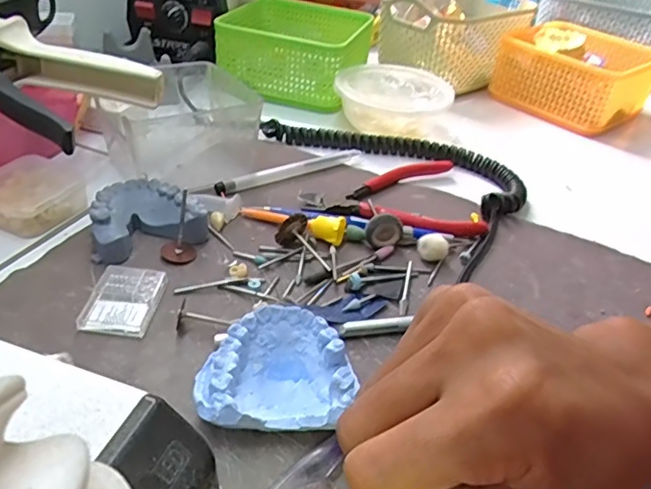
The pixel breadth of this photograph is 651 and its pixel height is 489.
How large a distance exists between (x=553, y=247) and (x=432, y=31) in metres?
0.257

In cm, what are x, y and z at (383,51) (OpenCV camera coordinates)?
(6.1, -20.4, 59.2)

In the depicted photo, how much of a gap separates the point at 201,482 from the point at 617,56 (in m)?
0.650

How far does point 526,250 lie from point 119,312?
259mm

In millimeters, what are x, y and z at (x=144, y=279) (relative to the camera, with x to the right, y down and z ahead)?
(-100, 19, 310)

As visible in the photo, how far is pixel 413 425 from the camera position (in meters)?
0.150

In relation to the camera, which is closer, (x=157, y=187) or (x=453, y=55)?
(x=157, y=187)

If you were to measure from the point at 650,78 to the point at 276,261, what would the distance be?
18.17 inches

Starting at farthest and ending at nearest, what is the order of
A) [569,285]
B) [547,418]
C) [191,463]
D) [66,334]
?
[569,285] → [66,334] → [191,463] → [547,418]

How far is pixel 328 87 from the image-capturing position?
51.0 cm

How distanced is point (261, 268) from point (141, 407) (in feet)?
0.545

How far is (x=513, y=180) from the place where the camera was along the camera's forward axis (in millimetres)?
436

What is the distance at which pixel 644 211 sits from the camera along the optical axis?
1.832 ft

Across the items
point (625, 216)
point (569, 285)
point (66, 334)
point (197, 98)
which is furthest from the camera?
point (625, 216)

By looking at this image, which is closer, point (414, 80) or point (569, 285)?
point (569, 285)

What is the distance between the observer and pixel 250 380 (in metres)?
0.252

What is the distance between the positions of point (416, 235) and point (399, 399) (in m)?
0.211

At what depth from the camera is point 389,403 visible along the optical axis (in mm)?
165

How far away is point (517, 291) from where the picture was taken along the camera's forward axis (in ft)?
1.120

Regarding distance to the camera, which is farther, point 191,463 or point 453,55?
point 453,55

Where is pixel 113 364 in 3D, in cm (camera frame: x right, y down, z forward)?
(-10.1, 5.7, 26.6)

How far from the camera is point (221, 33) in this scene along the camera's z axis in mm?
514

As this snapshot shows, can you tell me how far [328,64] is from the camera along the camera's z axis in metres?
0.499
